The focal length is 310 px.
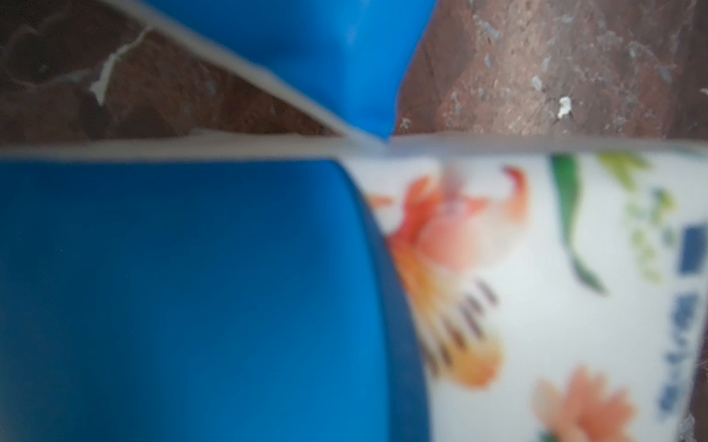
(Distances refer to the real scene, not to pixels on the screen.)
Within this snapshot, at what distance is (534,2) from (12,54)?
0.143 meters

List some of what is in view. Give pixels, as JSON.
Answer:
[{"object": "floral pack", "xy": [552, 324]}]

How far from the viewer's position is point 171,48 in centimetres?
8.5

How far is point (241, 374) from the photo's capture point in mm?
66

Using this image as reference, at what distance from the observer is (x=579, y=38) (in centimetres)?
9.2

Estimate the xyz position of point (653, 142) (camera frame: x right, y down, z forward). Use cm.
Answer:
(10.7, -2.6, 10.2)

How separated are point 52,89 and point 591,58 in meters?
0.157

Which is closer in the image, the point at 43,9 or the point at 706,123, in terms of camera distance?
the point at 43,9

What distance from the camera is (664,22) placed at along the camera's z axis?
9.2 centimetres

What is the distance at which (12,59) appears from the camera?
0.084 m

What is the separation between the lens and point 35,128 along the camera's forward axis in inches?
3.47

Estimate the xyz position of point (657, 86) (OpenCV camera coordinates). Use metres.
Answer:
(0.103, -0.043, 0.097)

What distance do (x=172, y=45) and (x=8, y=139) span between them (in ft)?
0.166

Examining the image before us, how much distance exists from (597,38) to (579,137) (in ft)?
0.094

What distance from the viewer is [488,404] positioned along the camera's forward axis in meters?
0.064

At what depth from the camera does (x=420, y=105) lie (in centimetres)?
9.4
